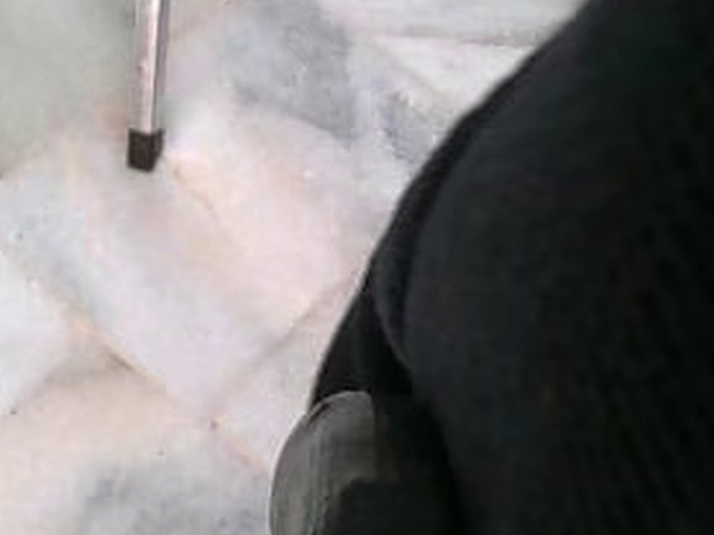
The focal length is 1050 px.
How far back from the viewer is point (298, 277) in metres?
0.81

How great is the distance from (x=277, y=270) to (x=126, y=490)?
0.666ft

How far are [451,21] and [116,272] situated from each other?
35.6 cm

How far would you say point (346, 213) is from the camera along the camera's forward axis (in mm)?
830

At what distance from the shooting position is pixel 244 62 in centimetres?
88.5

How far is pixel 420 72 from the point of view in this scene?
0.88m

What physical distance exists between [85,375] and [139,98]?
0.707ft

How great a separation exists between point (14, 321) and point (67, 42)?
250 mm

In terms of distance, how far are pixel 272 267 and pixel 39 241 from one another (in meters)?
0.18

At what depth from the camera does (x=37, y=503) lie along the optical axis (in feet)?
2.42

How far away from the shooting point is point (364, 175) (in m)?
0.84

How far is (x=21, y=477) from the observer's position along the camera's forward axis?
2.439 feet

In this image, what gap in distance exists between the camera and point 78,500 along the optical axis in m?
0.74

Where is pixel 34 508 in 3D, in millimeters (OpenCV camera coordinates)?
(-232, 174, 735)

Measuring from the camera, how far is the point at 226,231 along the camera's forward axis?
0.82 meters

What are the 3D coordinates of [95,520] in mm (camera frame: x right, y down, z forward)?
(-187, 182, 732)

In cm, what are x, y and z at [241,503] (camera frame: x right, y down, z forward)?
(-8.3, 17.1, 73.8)

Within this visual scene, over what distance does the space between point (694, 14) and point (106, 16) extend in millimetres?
886
